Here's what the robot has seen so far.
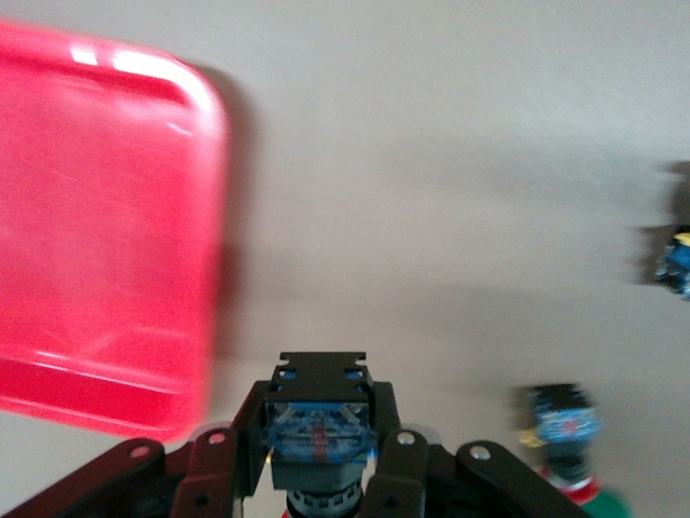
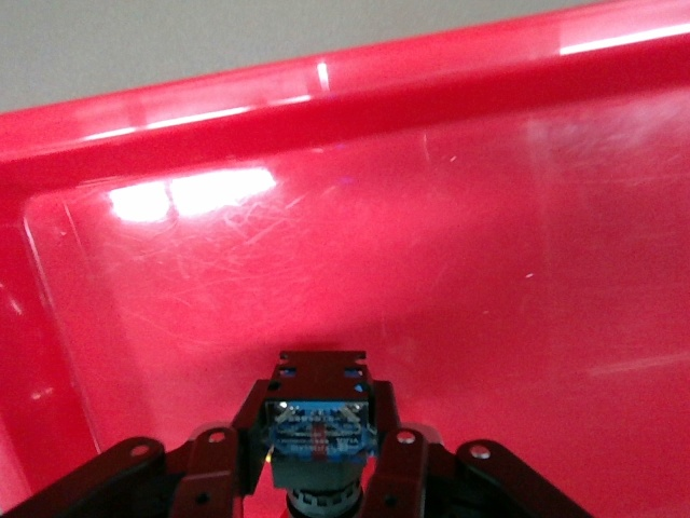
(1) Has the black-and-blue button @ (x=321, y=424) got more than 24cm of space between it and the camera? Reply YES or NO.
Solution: NO
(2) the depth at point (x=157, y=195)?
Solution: 15.8cm
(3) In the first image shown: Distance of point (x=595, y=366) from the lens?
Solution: 29.1cm
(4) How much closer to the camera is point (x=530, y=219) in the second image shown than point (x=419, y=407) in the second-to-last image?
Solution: 15.4cm
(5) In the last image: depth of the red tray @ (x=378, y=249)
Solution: 16.2cm
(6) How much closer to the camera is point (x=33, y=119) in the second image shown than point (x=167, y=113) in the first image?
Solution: 13.0cm
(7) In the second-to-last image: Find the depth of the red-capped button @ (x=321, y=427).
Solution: 13.1cm
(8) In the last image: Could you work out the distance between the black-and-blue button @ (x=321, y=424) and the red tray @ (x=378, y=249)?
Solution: 6.7cm
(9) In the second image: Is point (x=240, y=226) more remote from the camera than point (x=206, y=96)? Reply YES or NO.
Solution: YES
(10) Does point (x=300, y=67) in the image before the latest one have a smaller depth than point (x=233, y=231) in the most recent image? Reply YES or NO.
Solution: NO
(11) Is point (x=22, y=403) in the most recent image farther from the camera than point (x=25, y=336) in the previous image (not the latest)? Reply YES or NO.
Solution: NO
